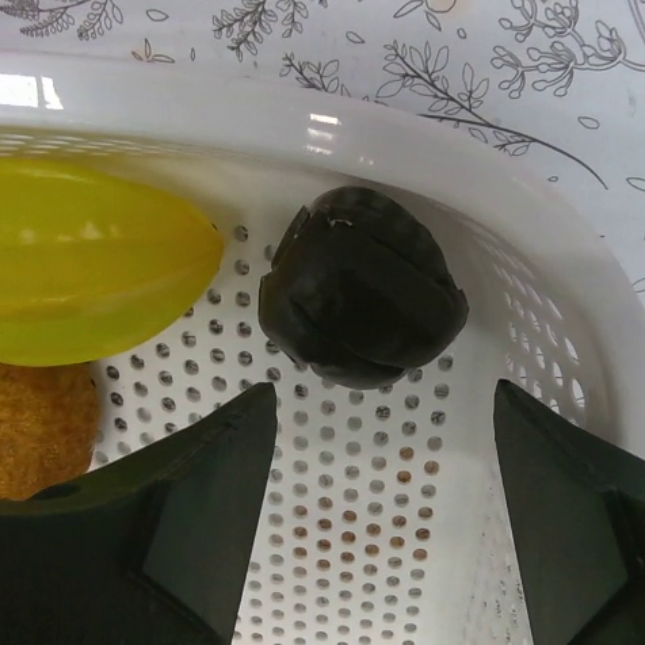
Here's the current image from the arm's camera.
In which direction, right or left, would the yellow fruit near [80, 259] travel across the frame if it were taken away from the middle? left
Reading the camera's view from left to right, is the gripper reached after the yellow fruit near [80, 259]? yes
